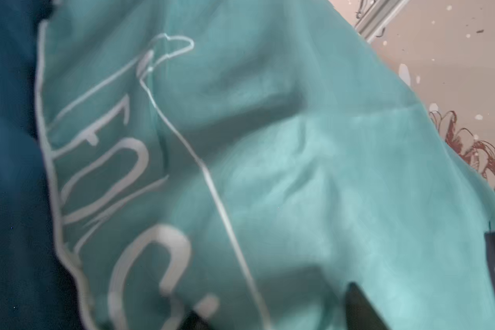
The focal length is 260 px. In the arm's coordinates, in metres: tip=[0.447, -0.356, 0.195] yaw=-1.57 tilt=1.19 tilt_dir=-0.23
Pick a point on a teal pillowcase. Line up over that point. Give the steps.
Teal pillowcase: pixel (314, 159)
Where the gripper would land: (281, 295)
Offset right in the image ≈ 0.001 m
Offset up in the image ≈ 0.042 m
Image right, in the arm's axes = (cos(yaw), sin(yaw)) = (cos(-1.57), sin(-1.57)) = (0.001, -1.000)
Image up, in the arm's axes = (-sin(yaw), cos(yaw)) = (1.000, 0.001)
Move = offset right × image right + offset up × image up = 0.001 × (0.001, -1.000) + 0.042 × (1.000, 0.001) = (0.042, -0.001) m
Goal = tip + move = (0.447, -0.356) + (0.042, -0.001) = (0.489, -0.357) m
Length of the move = √(0.042² + (-0.001)²) = 0.042 m
Already lined up (within 0.02 m)? 0.042 ≥ 0.02, so no
